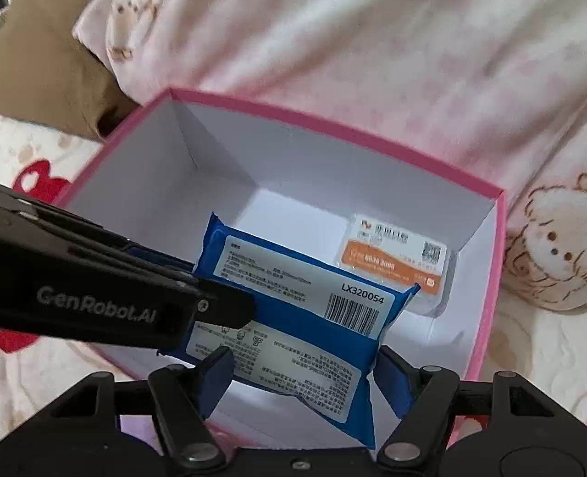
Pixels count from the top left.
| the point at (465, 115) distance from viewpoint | 8.7 inches |
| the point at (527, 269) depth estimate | 9.6 inches |
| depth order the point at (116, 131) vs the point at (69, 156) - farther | the point at (69, 156) |
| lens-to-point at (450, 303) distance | 9.4 inches |
